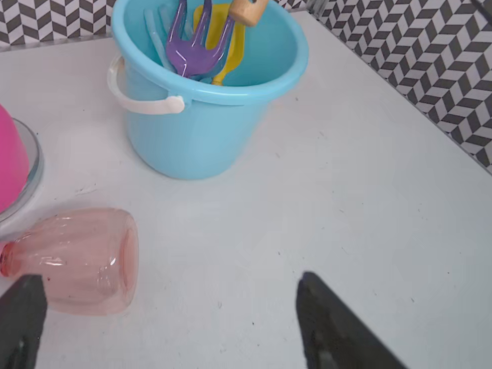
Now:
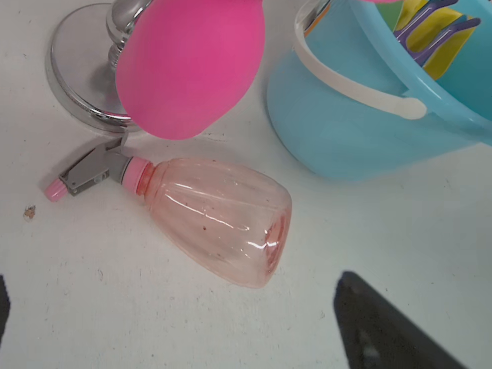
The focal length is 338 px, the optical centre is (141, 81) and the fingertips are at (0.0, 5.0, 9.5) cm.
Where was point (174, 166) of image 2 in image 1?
[28, 236]
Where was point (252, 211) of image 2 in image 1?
[94, 245]
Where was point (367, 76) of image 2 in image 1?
[153, 91]
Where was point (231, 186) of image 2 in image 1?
[75, 230]
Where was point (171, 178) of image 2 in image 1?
[27, 248]
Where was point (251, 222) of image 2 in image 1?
[96, 255]
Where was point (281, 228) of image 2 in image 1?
[123, 247]
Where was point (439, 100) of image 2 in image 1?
[188, 89]
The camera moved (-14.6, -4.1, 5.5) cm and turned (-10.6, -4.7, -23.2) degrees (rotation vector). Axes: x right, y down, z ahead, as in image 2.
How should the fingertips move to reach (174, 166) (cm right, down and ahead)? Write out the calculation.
In image 1: (28, 236)
Lens distortion: small
Corrected for the turn = (28, 236) rotated by (10.6, 4.7, 23.2) degrees = (27, 118)
Shift in x = 27 - 174 = -147 px
Pixels from centre = 27 - 141 = -114 px
Depth = (focal length * move right - pixels from centre * move ahead) / shift = (338 * (-14.6) - (-114) * 5.5) / (-147) = (-4934.8 - (-627)) / (-147) = -4307.8 / (-147) = 29.3 cm
Right of the camera ≈ 2.8 cm
Down from the camera ≈ 6.9 cm
From the fingertips = (right, down, depth) - fingertips = (2.8, 6.9, 29.3) - (0.0, 5.0, 9.5) = (2.8, 1.9, 19.8) cm
Would the fingertips close on that exact spot? no
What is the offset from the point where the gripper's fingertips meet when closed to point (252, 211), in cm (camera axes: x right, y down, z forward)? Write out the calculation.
In image 1: (94, 245)
Lens distortion: small
Corrected for the turn = (94, 245) rotated by (10.6, 4.7, 23.2) degrees = (79, 150)
Shift in x = 79 - 252 = -173 px
Pixels from centre = 79 - 141 = -62 px
Depth = (focal length * move right - pixels from centre * move ahead) / shift = (338 * (-14.6) - (-62) * 5.5) / (-173) = (-4934.8 - (-341)) / (-173) = -4593.8 / (-173) = 26.6 cm
Right of the camera ≈ 8.6 cm
Down from the camera ≈ 9.5 cm
From the fingertips = (right, down, depth) - fingertips = (8.6, 9.5, 26.6) - (0.0, 5.0, 9.5) = (8.6, 4.5, 17.1) cm
Would the fingertips close on that exact spot? no
